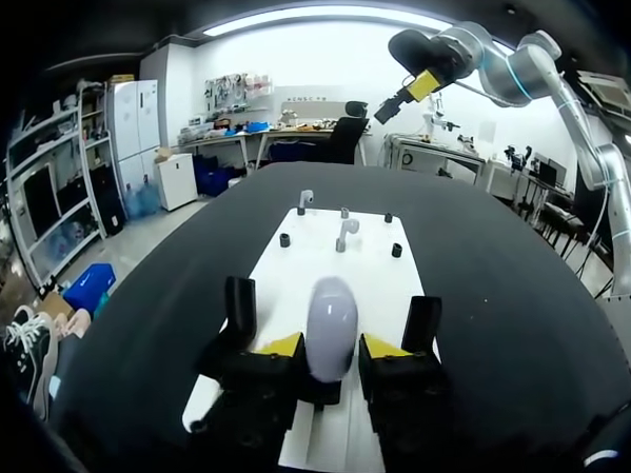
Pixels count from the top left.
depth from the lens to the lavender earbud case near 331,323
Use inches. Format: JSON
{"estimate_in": 3.5}
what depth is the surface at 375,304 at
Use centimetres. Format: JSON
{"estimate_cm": 16.8}
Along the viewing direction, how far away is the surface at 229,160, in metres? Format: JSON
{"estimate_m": 2.994}
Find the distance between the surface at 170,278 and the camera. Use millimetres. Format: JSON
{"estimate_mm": 206}
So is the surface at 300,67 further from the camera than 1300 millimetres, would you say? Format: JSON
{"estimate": true}
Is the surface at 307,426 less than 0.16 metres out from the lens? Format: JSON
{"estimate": true}
